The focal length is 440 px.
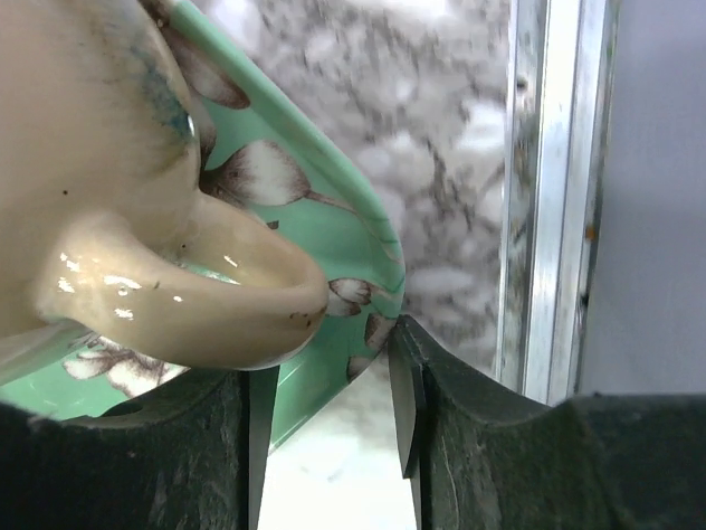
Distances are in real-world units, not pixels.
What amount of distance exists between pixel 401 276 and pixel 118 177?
86 mm

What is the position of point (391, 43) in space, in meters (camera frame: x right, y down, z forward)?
(0.011, -0.065, 0.129)

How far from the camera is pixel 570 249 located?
18.1 centimetres

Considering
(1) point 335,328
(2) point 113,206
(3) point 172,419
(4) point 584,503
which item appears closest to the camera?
(4) point 584,503

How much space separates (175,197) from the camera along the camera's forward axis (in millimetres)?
104

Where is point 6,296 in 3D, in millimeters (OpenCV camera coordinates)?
(-64, 6, 81)

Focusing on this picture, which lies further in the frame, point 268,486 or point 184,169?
point 268,486

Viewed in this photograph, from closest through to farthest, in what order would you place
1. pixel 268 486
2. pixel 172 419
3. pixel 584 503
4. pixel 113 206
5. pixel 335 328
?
pixel 584 503, pixel 172 419, pixel 113 206, pixel 335 328, pixel 268 486

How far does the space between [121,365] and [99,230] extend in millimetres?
90

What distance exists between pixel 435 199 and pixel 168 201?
8.0 centimetres

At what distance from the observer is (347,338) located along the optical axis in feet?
0.506

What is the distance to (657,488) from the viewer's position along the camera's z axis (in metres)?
0.030

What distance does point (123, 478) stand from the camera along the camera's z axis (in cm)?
4.9

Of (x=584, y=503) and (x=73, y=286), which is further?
(x=73, y=286)

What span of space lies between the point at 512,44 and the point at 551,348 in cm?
12.5

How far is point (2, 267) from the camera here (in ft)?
0.261

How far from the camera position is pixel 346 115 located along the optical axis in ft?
0.446

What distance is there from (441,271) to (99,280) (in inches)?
4.00

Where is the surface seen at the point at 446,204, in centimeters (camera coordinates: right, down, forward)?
(3.0, -2.0, 14.2)

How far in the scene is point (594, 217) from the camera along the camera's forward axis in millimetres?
185

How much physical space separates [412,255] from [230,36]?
8.8cm

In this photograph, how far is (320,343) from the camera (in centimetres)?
15.6

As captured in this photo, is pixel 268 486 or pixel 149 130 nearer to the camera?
pixel 149 130
